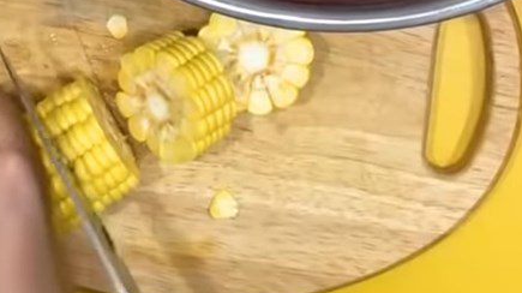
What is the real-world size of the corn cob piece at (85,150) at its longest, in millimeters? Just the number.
52

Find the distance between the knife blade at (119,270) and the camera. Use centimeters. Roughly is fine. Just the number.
68

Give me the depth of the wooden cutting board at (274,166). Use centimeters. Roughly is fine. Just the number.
70

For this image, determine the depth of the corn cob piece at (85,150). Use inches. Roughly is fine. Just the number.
27

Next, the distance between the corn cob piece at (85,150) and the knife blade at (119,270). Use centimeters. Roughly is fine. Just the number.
5

